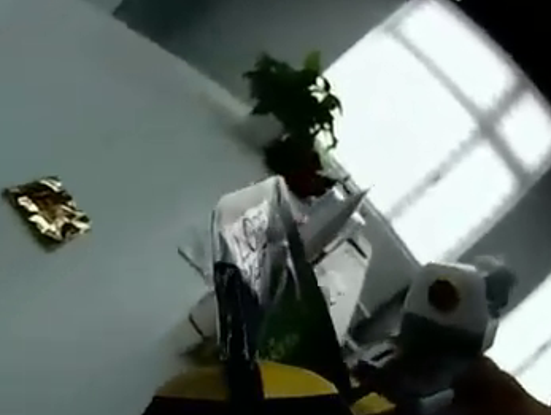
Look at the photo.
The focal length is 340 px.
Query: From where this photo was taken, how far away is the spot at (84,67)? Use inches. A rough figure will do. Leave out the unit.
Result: 18
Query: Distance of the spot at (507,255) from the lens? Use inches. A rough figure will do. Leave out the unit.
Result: 83
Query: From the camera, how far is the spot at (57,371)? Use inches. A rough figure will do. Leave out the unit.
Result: 6
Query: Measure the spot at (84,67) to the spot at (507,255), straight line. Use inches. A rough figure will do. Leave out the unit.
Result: 107
